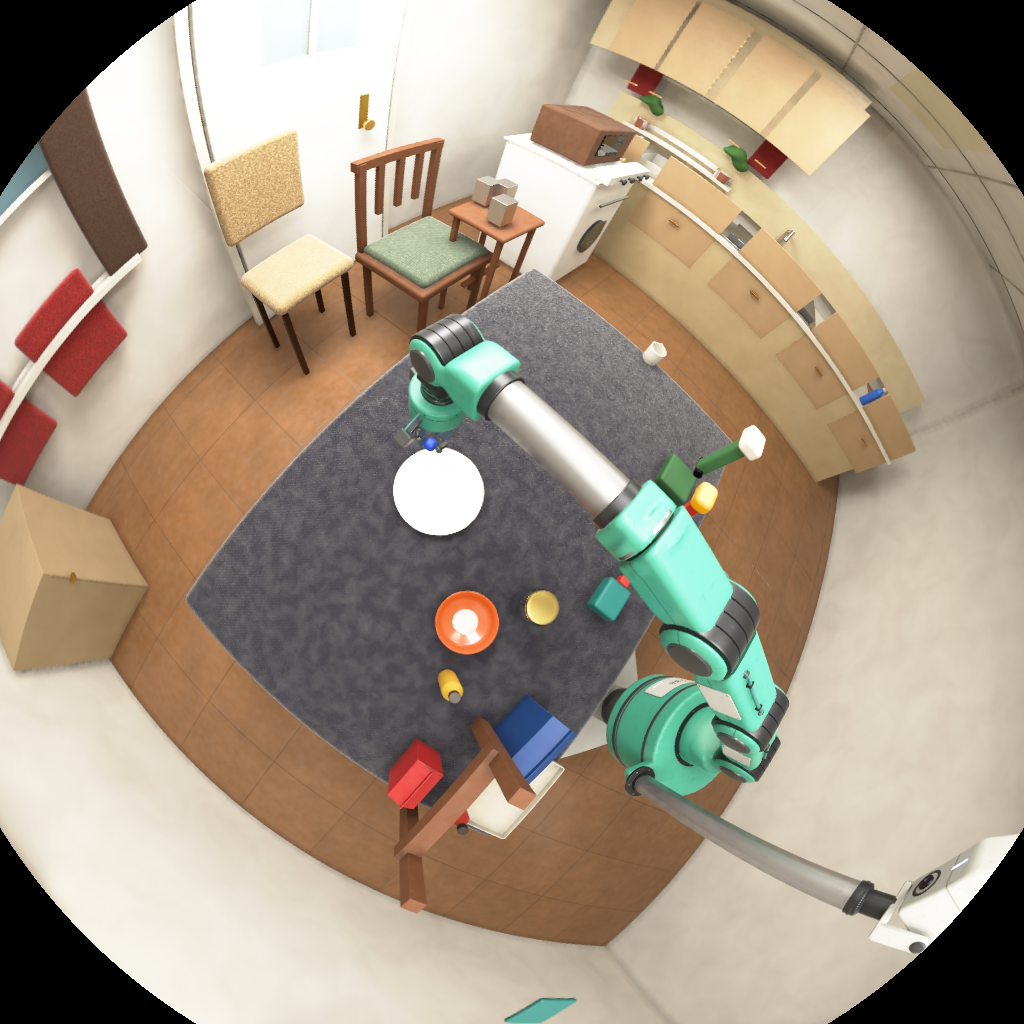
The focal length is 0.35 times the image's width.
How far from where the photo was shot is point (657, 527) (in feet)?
1.17

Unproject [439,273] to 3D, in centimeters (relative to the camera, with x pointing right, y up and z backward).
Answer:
(-34.0, 111.9, -142.5)

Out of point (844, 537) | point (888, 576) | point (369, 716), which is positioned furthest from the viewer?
point (844, 537)

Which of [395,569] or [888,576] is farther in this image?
[888,576]

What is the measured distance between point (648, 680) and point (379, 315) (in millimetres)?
2311

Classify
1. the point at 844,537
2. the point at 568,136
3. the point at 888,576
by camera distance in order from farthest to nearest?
the point at 844,537
the point at 888,576
the point at 568,136

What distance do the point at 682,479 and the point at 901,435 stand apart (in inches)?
105.85

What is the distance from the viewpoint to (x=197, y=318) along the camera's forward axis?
129.0 centimetres

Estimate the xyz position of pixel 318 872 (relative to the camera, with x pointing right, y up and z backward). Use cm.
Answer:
(-101.8, -189.7, -102.1)

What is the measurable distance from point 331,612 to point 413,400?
66.5cm

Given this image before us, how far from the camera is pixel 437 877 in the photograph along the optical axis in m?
1.26

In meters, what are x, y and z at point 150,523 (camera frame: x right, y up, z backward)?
(-1.985, -0.063, -1.283)

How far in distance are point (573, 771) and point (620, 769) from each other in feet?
1.02

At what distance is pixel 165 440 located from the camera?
138.8 cm

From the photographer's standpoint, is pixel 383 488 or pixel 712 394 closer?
pixel 383 488

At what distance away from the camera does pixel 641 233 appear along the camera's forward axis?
84.38 inches

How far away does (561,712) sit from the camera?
0.98m

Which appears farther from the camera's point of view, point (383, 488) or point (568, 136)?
point (568, 136)

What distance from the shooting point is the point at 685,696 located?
2.636ft

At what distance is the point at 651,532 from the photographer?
0.36 metres

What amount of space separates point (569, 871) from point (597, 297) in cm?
399.4

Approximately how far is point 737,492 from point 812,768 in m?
2.16

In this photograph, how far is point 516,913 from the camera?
126.5cm
